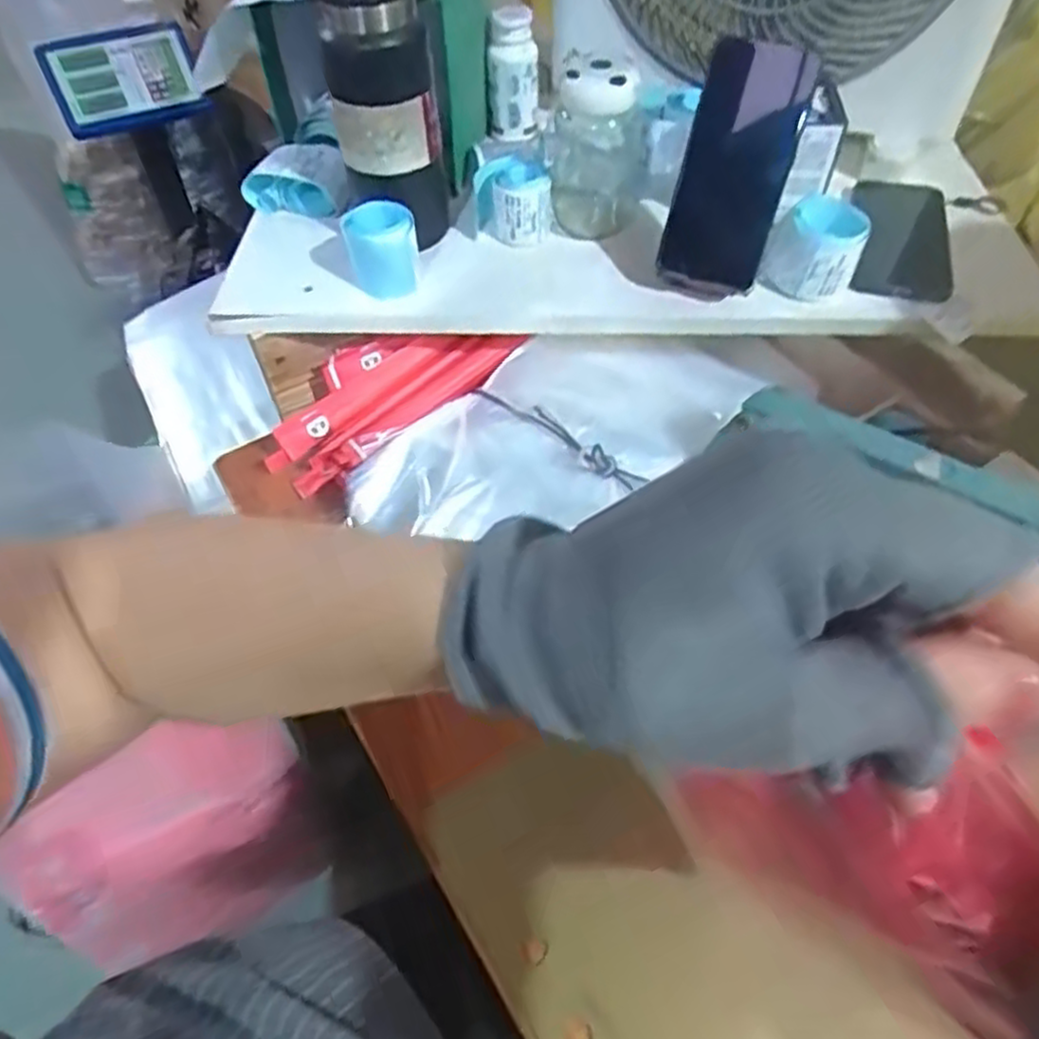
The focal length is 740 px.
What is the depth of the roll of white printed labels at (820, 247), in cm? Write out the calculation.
Opposite edges: (834, 195), (791, 299)
Real size ≈ 9.0 cm
Size in pixels = √((834 − 791)² + (299 − 195)²) = 113 px
Distance from the camera = focal length × real size ÷ size in pixels = 740 × 9.0 ÷ 113 = 58.9 cm
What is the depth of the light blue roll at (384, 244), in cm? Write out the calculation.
Opposite edges: (379, 200), (379, 299)
Real size ≈ 8.2 cm
Size in pixels = 299 − 200 = 99 px
Distance from the camera = focal length × real size ÷ size in pixels = 740 × 8.2 ÷ 99 = 61.3 cm
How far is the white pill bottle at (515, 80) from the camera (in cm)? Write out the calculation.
Opposite edges: (512, 4), (512, 141)
Real size ≈ 13.3 cm
Size in pixels = 141 − 4 = 137 px
Distance from the camera = focal length × real size ÷ size in pixels = 740 × 13.3 ÷ 137 = 71.8 cm
